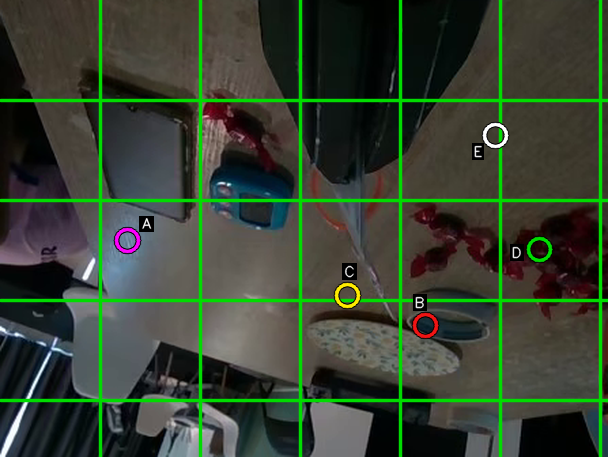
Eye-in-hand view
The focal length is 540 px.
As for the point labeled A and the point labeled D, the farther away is the point labeled A.
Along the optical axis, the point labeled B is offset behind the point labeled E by 10.2 inches.
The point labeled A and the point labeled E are 16.5 inches apart.
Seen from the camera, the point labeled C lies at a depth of 22.7 inches.
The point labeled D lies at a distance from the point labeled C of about 9.5 inches.
